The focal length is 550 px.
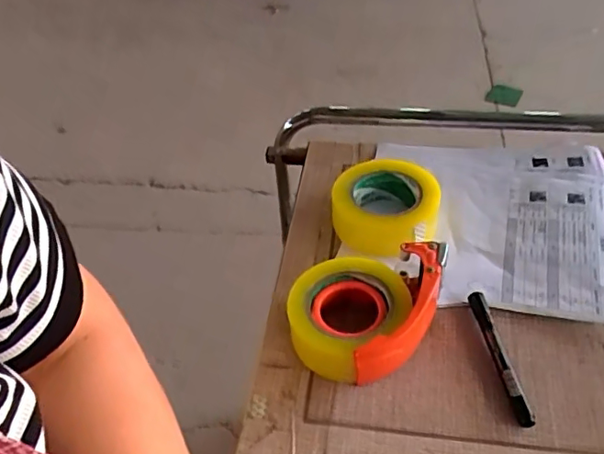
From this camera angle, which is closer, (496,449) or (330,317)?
(496,449)

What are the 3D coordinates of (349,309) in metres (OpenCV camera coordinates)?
(0.048, 0.083, 0.558)

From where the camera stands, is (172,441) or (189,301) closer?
(172,441)

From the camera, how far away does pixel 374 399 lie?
1.662 ft

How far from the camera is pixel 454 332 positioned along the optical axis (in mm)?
546

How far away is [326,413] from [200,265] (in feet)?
5.100

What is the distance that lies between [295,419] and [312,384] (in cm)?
3.8

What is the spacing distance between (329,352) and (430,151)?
345mm

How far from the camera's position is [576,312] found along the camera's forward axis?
0.539 metres

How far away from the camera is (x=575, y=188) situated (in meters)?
0.642

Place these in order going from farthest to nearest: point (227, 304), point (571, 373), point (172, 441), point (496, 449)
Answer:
point (227, 304) → point (571, 373) → point (496, 449) → point (172, 441)

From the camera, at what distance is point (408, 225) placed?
578 millimetres

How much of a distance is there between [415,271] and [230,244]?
1.366m

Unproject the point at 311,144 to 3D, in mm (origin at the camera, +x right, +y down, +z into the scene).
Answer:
(14, -119, 793)

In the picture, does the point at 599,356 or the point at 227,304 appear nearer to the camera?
the point at 599,356

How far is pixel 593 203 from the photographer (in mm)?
622

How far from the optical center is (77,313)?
33.3cm

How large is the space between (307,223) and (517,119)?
318 mm

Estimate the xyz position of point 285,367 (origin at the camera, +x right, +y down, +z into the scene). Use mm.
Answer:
(-17, 137, 535)

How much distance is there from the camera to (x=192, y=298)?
2.039 metres

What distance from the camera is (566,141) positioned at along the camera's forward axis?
0.724 m

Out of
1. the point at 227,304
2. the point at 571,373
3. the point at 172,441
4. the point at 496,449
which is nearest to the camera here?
the point at 172,441

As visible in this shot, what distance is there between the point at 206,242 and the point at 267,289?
0.285 meters
